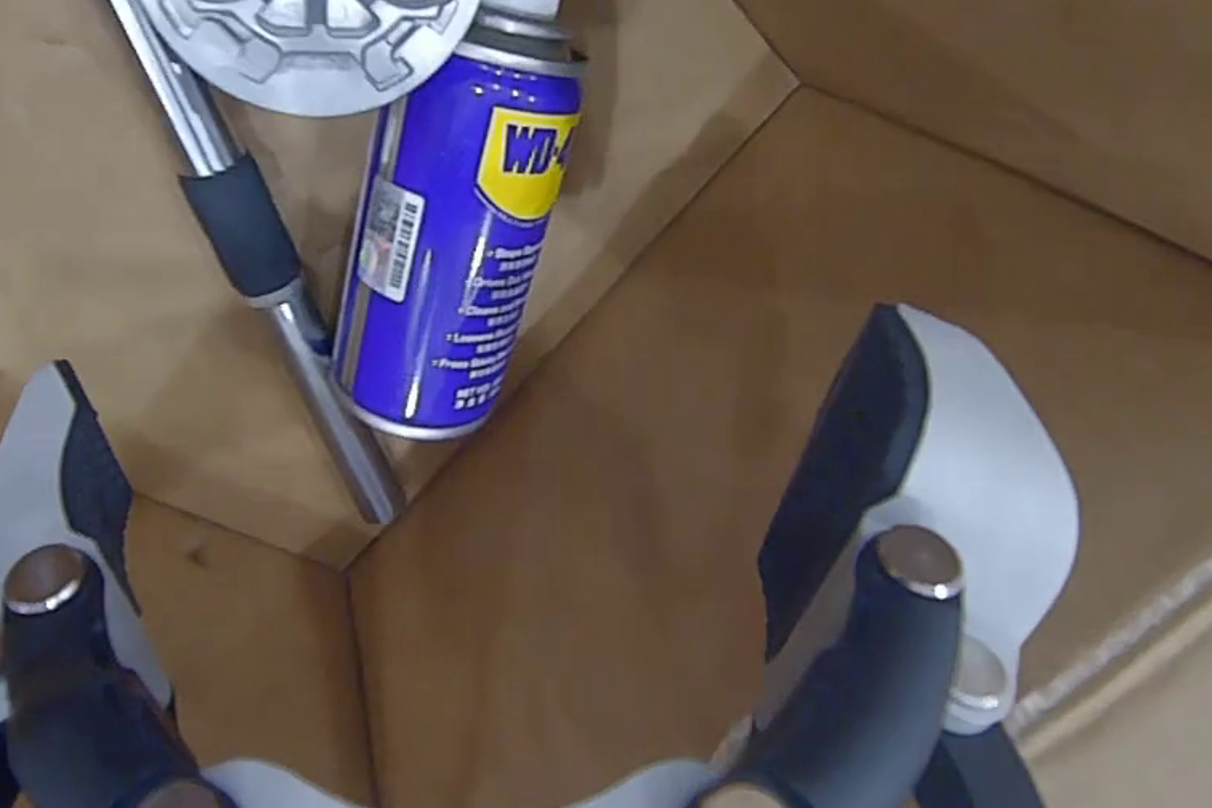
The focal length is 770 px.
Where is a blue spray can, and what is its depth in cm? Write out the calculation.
Position in the image: (467, 159)
Edge pixels: (371, 156), (554, 204)
Size in the image = sqrt((554 - 371)^2 + (204 - 156)^2) = 189 px
Actual size ≈ 4.2 cm
Distance = focal length * actual size / size in the image = 770 * 4.2 / 189 = 17.1 cm
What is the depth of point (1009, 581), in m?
0.075
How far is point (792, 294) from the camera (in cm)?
18.5
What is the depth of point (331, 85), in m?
0.134
